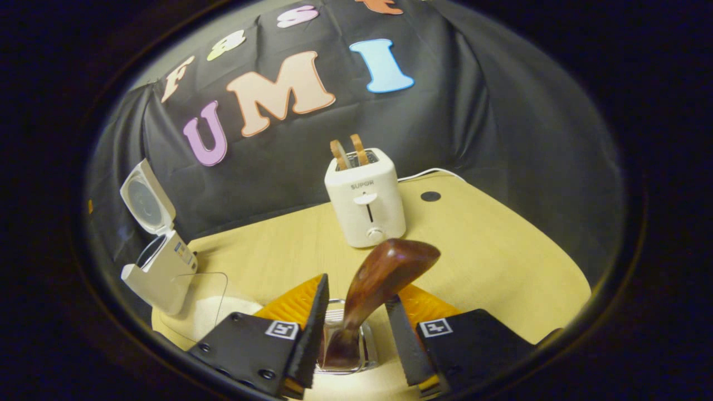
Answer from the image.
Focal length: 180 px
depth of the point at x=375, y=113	54 cm.
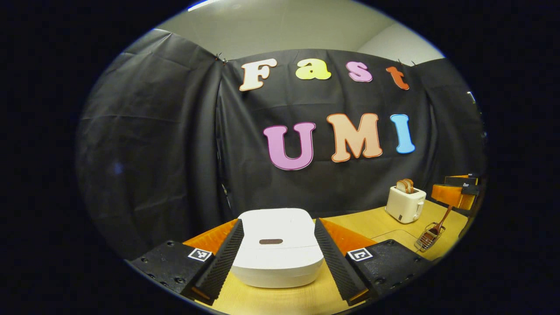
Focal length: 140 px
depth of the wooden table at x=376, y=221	53 cm.
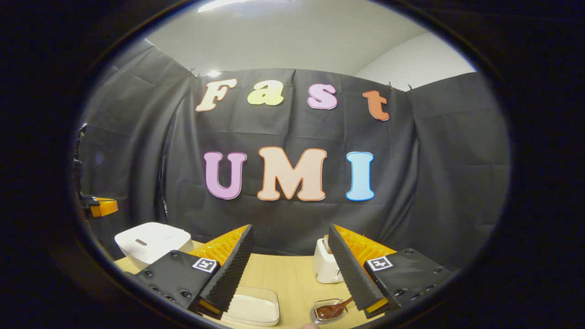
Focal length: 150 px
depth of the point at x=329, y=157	81 cm.
